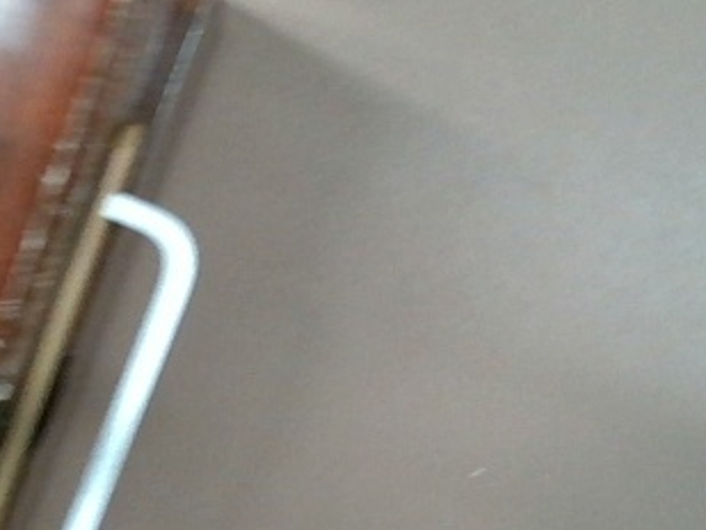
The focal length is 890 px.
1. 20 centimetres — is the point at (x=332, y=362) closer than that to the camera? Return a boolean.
False
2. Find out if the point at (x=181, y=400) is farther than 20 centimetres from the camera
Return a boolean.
True
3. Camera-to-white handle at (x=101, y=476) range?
About 27.3 centimetres
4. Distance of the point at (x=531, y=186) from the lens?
About 43.3 centimetres
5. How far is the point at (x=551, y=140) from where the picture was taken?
About 43.3 centimetres
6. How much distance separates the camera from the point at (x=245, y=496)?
About 42.7 centimetres
